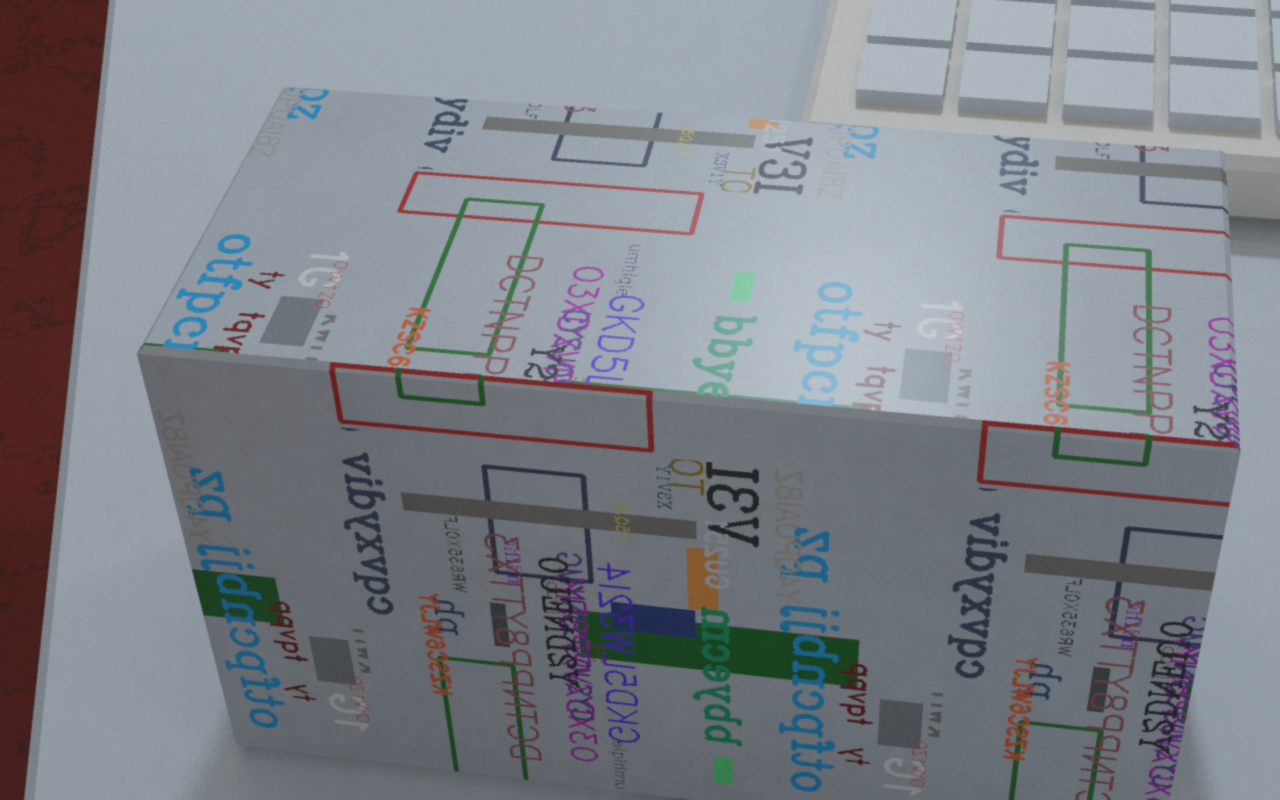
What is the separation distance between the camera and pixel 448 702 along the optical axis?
28.5 centimetres

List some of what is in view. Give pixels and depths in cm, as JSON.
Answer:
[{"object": "box", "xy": [705, 448], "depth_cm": 24.5}]

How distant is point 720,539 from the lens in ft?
0.836

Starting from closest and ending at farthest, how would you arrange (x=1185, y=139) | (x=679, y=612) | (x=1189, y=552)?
(x=1189, y=552)
(x=679, y=612)
(x=1185, y=139)

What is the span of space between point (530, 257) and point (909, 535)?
0.058 meters

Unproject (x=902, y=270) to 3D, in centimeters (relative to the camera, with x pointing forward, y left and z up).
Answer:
(25.7, -3.2, 1.6)

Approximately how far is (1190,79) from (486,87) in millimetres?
138

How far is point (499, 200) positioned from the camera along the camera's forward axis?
27.1 cm

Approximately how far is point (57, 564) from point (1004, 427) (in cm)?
16.4

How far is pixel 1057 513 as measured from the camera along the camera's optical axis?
24.2 centimetres

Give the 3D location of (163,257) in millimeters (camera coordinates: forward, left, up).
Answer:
(388, 88, 26)

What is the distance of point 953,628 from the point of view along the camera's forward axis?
258mm

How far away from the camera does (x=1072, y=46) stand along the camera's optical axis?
0.399 metres

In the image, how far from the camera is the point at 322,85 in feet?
1.412

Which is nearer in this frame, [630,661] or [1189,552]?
[1189,552]

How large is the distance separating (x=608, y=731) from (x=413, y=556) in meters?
0.038

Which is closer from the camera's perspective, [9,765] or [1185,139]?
[1185,139]

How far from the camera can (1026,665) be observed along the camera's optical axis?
0.260 metres
